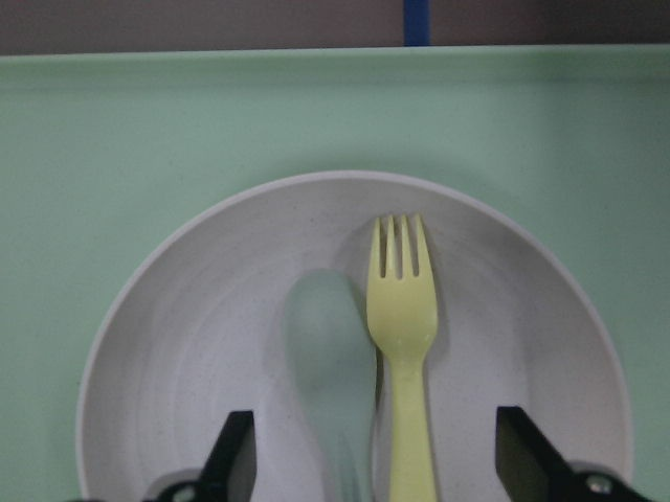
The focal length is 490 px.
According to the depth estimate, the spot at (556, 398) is 19.1 centimetres from the camera.
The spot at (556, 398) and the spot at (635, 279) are 5.9 centimetres apart.
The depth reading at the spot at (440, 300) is 19.6 centimetres.
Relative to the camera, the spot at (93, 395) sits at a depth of 18.0 centimetres.
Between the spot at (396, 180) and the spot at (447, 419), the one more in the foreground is the spot at (396, 180).
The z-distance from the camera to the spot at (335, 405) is 18.4 centimetres.
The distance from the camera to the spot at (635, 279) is 19.7 centimetres.
